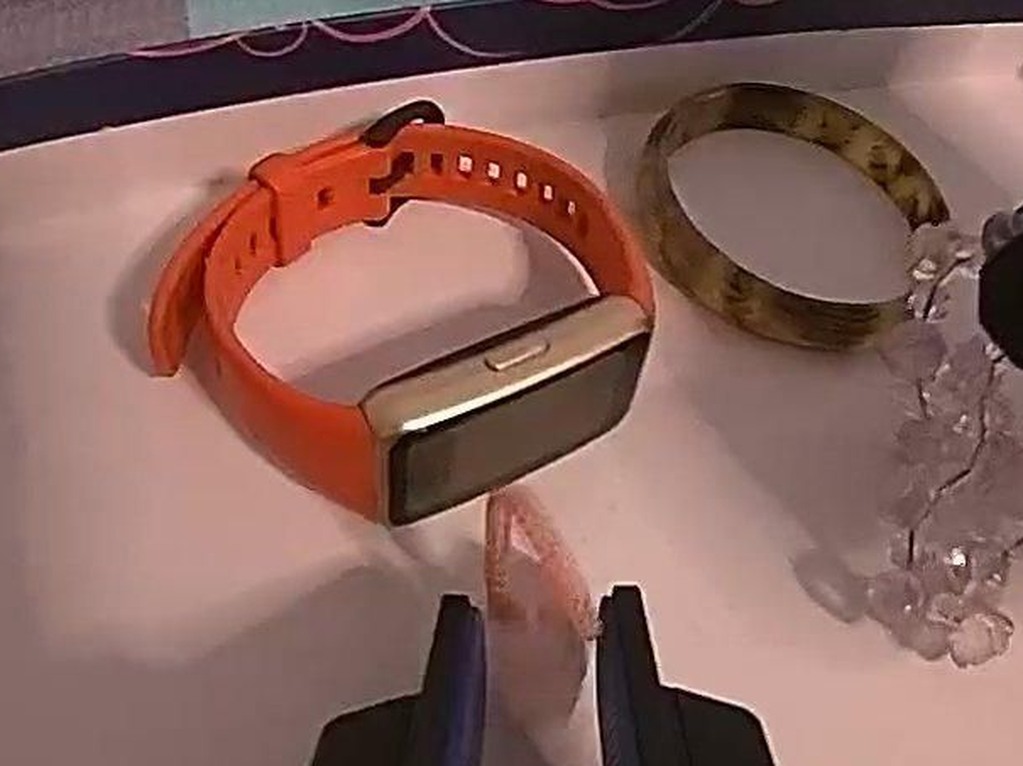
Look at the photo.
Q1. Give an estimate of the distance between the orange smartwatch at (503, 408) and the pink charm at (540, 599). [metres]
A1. 0.025 metres.

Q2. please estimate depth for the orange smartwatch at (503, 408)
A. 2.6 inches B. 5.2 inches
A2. B

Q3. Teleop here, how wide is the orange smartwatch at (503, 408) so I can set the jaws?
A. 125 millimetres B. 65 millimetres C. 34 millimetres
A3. B

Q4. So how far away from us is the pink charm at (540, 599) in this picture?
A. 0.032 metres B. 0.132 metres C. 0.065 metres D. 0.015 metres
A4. B

